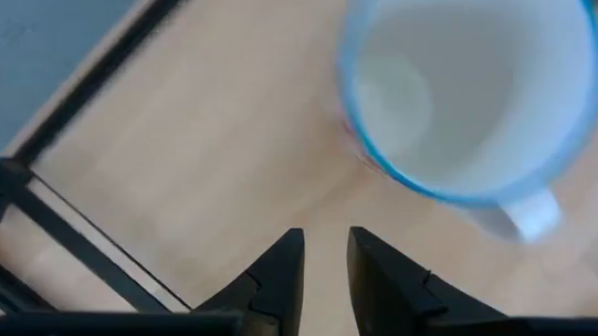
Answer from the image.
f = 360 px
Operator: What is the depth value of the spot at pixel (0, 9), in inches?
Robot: It's about 39.3 in away.
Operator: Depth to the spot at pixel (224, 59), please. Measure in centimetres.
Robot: 20.6 cm.
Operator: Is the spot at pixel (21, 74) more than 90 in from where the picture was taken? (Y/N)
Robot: N
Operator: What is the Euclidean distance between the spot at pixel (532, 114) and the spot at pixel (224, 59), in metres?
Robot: The distance is about 0.154 m.
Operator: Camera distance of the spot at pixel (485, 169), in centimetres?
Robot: I'd estimate 11.3 cm.
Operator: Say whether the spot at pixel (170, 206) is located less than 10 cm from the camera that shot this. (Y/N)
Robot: N
